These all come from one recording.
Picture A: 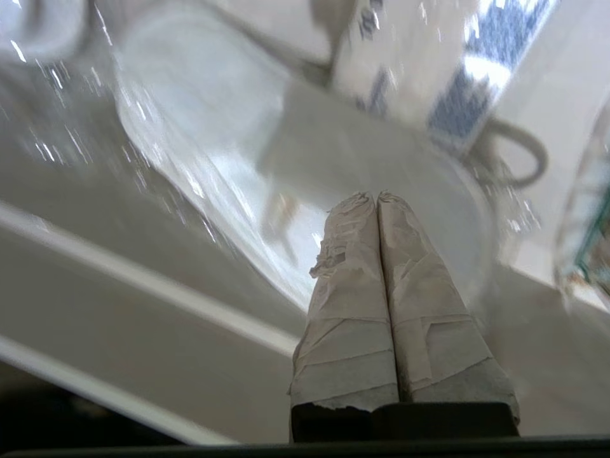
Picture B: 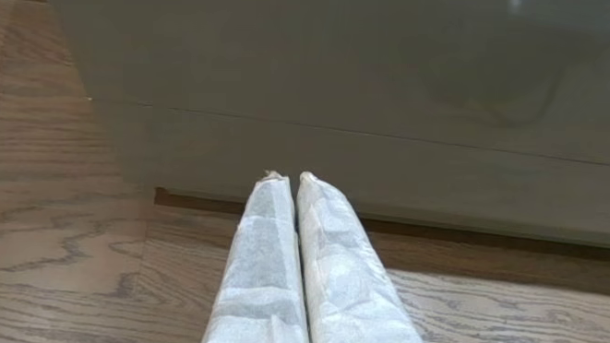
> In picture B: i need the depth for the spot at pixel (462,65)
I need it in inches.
20.5 inches
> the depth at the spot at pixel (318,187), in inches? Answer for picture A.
8.6 inches
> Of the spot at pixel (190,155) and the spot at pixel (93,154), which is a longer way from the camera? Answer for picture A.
the spot at pixel (93,154)
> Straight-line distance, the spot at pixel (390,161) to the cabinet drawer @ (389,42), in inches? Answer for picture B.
9.8 inches
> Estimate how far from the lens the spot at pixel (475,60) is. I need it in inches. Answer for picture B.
20.3 inches
